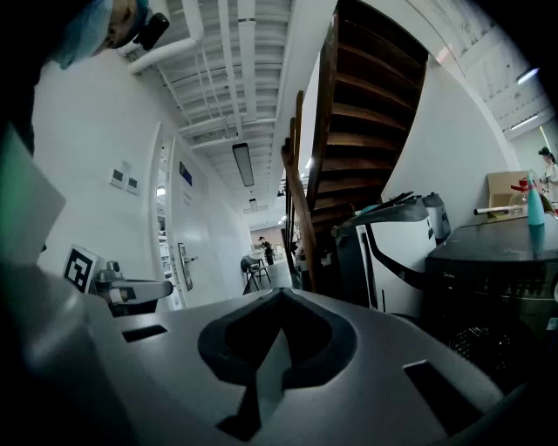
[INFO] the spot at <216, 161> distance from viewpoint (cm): 206.8
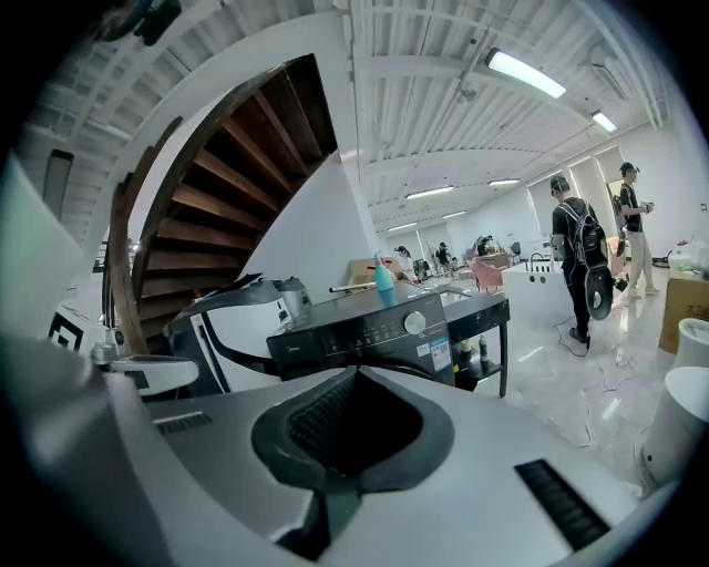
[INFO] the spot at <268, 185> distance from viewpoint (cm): 147.1
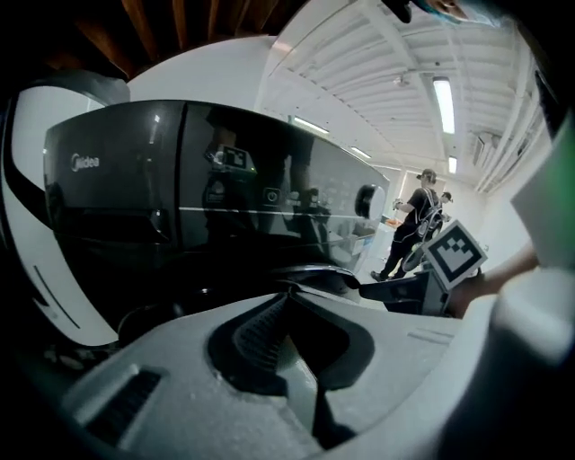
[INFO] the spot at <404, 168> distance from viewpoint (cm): 409.9
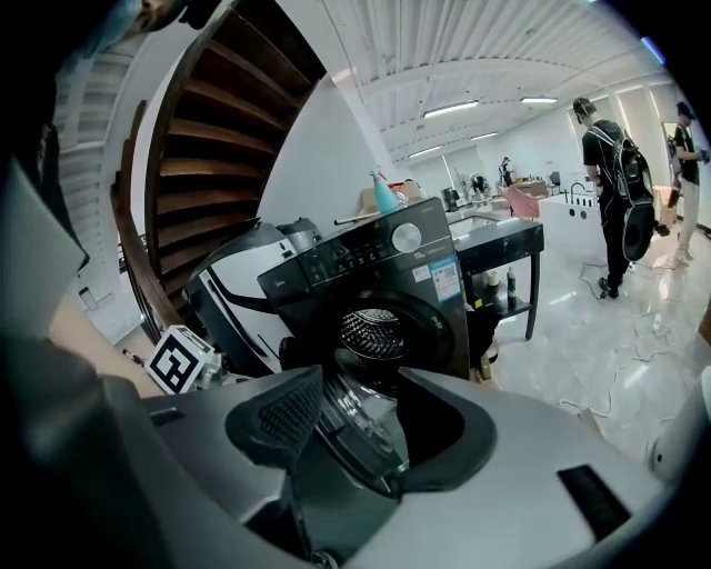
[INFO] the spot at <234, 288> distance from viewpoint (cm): 70.8
